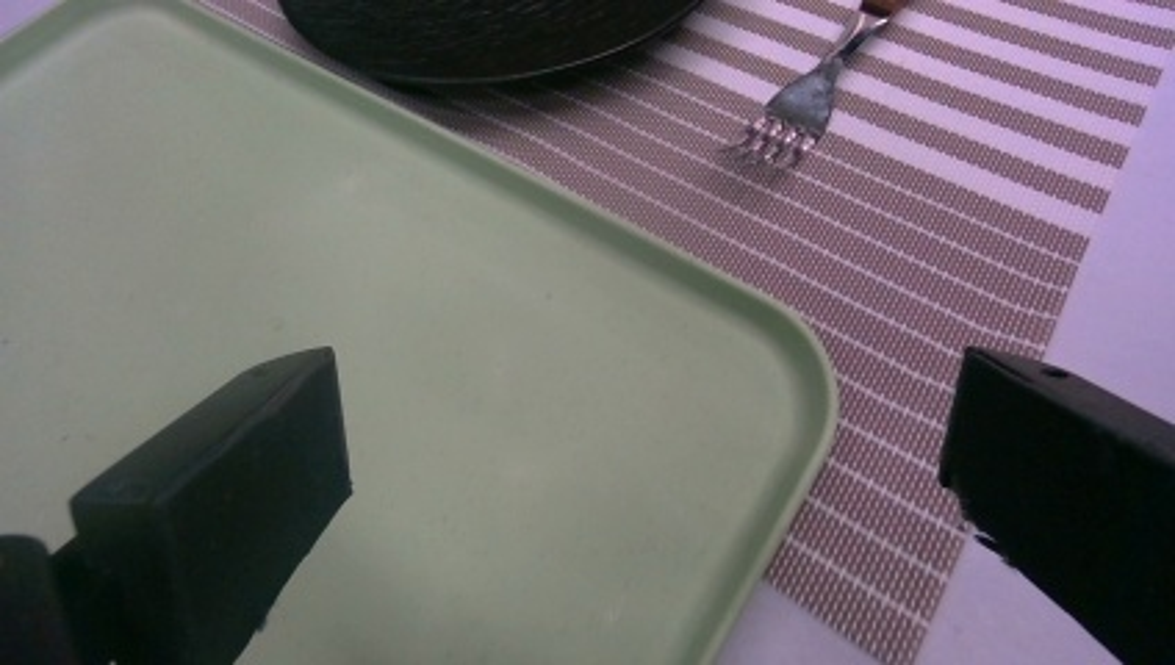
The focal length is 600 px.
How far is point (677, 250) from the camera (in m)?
0.188
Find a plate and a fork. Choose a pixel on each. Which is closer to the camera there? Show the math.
Plate: pixel (433, 42), depth ≈ 24.4 cm
Fork: pixel (780, 134), depth ≈ 22.2 cm
Compare the depths: 22.2 < 24.4
Closer: fork
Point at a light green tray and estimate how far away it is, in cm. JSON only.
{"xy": [250, 220], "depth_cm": 22.3}
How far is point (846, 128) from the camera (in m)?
0.221
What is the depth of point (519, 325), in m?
0.193
